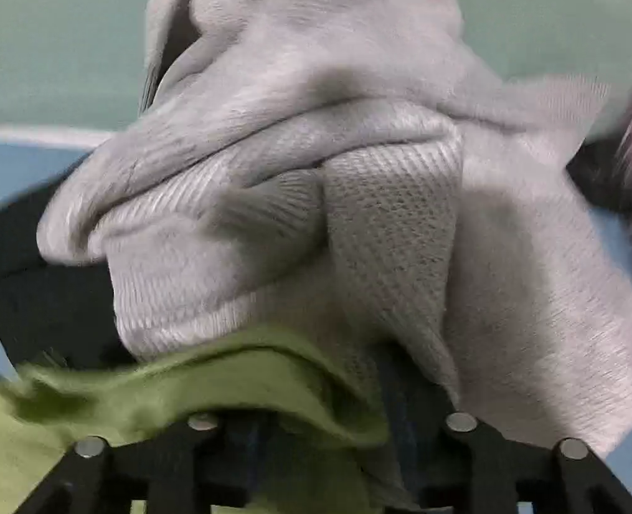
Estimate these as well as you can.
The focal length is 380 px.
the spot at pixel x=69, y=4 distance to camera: 176mm
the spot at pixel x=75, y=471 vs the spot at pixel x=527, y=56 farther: the spot at pixel x=527, y=56
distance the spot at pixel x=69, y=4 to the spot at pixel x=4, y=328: 217mm
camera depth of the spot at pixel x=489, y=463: 62mm
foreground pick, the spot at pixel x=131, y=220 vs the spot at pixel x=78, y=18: the spot at pixel x=131, y=220
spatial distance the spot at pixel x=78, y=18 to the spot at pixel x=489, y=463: 303mm
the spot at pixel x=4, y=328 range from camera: 184mm
